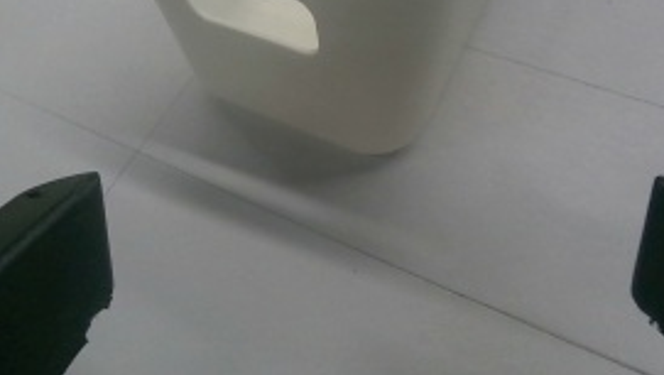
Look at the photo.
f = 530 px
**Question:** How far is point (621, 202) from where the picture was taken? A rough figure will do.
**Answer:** It's about 7 in away.

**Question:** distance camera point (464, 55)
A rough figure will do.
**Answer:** Maybe 8 in.

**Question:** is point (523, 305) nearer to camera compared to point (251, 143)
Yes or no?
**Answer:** yes

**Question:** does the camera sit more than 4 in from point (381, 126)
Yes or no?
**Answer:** yes

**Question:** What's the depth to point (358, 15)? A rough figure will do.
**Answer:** I'd estimate 5 in.

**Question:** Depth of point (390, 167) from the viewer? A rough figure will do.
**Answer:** 7 in from the camera.

